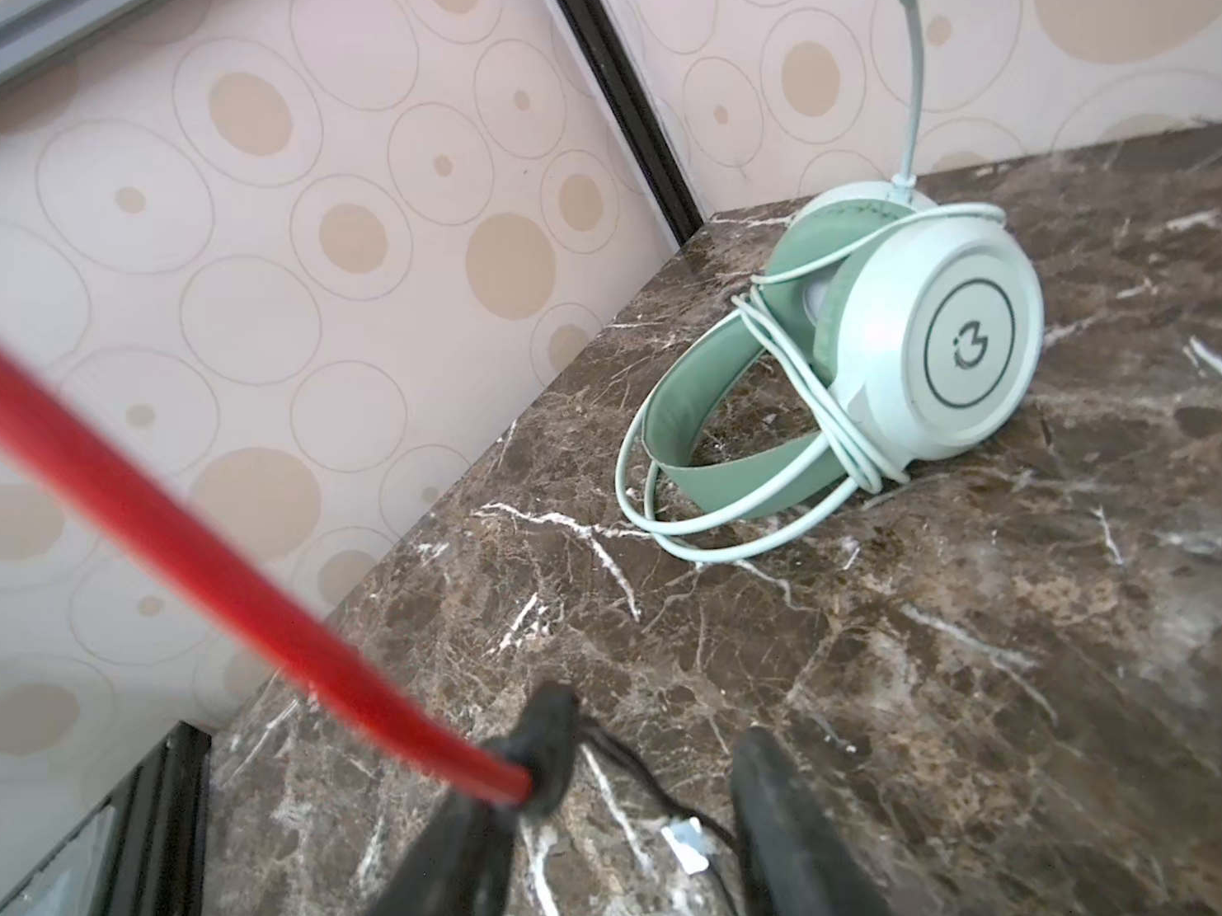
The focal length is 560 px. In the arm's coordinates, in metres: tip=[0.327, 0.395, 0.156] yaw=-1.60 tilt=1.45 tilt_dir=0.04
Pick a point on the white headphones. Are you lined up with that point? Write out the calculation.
White headphones: pixel (894, 307)
Where the gripper would land, going straight down: (620, 759)
Gap right in the picture ≈ 0.099 m
Gap up in the picture ≈ 0.163 m
Picture right, in the arm's axes = (cos(yaw), sin(yaw)) = (cos(-1.60), sin(-1.60)) = (-0.029, -1.000)
Picture up, in the arm's axes = (-sin(yaw), cos(yaw)) = (1.000, -0.029)
Move = gap right × picture right + gap up × picture up = 0.099 × (-0.029, -1.000) + 0.163 × (1.000, -0.029) = (0.160, -0.104) m
New position = tip + move = (0.327, 0.395) + (0.160, -0.104) = (0.487, 0.291) m
Distance to move = √(0.160² + (-0.104)²) = 0.191 m
Lined up (within 0.02 m)? 0.191 ≥ 0.02, so no
